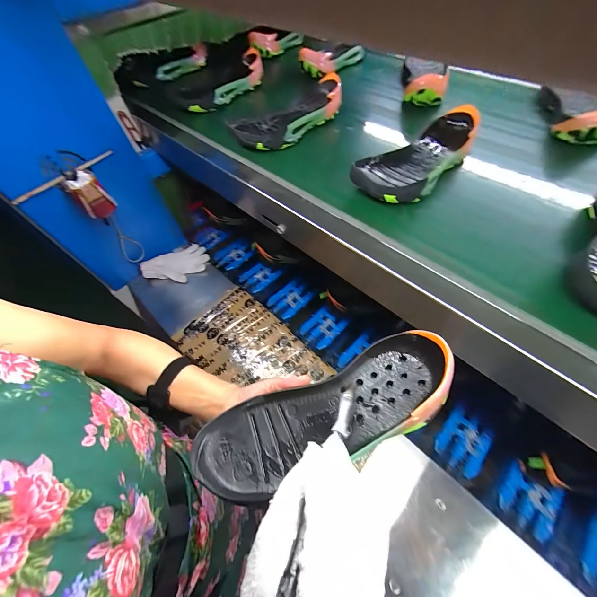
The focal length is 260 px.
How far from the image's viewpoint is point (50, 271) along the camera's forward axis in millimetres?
760

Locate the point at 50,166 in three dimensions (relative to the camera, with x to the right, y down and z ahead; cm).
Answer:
(-56.9, -30.3, 60.4)

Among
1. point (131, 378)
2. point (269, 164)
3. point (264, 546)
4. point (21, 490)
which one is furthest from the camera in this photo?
point (269, 164)

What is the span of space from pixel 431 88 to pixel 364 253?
437mm

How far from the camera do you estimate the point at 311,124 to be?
0.542 meters

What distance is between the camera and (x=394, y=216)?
41.0 centimetres

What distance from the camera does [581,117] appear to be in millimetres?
432

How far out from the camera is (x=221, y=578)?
366 mm

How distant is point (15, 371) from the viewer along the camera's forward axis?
0.592 feet

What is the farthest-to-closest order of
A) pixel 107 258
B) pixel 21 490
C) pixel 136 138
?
1. pixel 107 258
2. pixel 136 138
3. pixel 21 490

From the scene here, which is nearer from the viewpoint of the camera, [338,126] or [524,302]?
[524,302]

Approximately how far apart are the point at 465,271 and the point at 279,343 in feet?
1.546

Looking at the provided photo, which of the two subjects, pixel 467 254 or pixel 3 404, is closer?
pixel 3 404

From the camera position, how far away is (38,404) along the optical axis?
7.01 inches

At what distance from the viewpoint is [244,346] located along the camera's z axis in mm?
706

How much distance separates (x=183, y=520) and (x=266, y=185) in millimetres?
490

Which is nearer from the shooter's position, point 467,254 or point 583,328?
point 583,328

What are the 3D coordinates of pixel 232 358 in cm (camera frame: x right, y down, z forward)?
(-17.4, 15.8, 69.2)

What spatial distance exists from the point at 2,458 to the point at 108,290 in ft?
2.656

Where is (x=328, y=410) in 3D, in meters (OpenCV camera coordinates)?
(0.033, 0.123, 0.287)

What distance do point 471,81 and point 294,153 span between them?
0.495m

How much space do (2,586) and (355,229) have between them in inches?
16.71

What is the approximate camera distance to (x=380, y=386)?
0.939 feet
